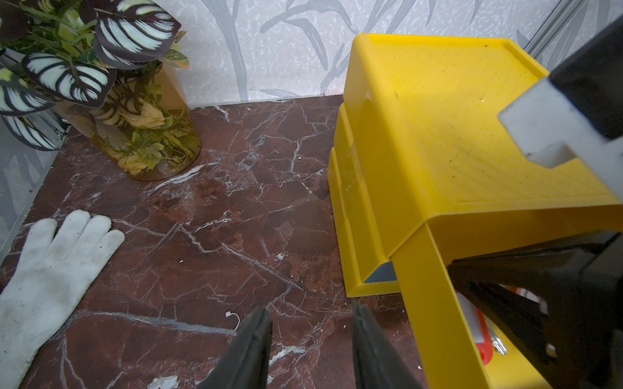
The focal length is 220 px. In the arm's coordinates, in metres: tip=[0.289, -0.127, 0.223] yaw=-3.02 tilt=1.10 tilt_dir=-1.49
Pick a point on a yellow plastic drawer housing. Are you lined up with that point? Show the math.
Yellow plastic drawer housing: at (440, 193)
Going straight down, the gripper lands at: (297, 345)
Offset right in the image ~ 0.076 m
Offset up in the image ~ 0.059 m
Image right, in the arm's axes = (cos(yaw), sin(yaw)) = (cos(-3.02), sin(-3.02)) = (-0.993, -0.121)
Image up, in the arm's axes = (-sin(yaw), cos(yaw)) = (0.121, -0.993)
Move = offset right * image right + offset up * image up = 0.076 * (-0.993, -0.121) + 0.059 * (0.121, -0.993) = (-0.068, -0.068) m
Target = tip + move = (0.289, -0.127) + (-0.068, -0.068) = (0.221, -0.195) m
Distance to move = sqrt((-0.068)**2 + (-0.068)**2) = 0.096 m
Lined up (within 0.02 m)? 0.096 >= 0.02, so no
